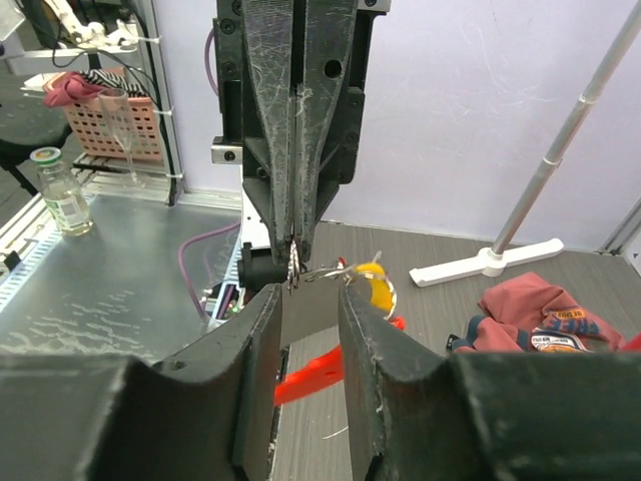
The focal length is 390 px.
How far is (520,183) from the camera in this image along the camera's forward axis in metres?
0.833

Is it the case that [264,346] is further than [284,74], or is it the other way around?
[284,74]

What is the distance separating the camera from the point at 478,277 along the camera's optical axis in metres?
0.778

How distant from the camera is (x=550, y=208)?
34.17 inches

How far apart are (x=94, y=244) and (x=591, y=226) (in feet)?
3.501

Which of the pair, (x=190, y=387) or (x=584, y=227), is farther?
(x=584, y=227)

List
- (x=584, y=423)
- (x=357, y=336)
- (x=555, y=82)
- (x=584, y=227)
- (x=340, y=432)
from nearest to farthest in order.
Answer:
(x=584, y=423) < (x=357, y=336) < (x=340, y=432) < (x=555, y=82) < (x=584, y=227)

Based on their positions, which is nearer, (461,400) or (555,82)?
(461,400)

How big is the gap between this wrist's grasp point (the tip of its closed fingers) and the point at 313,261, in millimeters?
634

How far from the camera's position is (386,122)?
0.772 meters

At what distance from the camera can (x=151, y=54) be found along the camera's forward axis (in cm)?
68.7

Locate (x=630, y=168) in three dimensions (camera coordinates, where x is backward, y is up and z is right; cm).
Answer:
(-78.7, 15.4, 63.8)

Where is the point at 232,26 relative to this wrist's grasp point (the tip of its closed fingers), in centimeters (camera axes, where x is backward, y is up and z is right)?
(-2.2, 11.4, -3.4)

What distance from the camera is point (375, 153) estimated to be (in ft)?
2.685

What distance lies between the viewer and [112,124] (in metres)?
0.867

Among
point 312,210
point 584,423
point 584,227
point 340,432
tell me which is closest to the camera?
point 584,423

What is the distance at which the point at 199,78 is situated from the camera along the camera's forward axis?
2.388ft

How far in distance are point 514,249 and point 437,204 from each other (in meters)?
0.185

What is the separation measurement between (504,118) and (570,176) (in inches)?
8.20

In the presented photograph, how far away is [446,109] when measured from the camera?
0.745 m

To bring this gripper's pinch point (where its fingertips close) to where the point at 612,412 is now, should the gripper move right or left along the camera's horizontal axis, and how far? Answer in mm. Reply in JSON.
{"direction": "right", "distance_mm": 26}

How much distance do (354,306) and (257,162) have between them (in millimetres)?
111

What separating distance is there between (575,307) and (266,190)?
60.3 cm

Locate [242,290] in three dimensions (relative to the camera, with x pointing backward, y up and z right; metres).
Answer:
(-0.702, -0.080, -0.129)

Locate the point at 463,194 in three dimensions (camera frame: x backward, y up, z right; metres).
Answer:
(-0.865, 0.110, 0.326)

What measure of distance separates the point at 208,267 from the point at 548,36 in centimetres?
71.1

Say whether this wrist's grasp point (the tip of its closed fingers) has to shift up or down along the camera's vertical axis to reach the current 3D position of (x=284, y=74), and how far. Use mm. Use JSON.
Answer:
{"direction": "up", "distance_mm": 87}
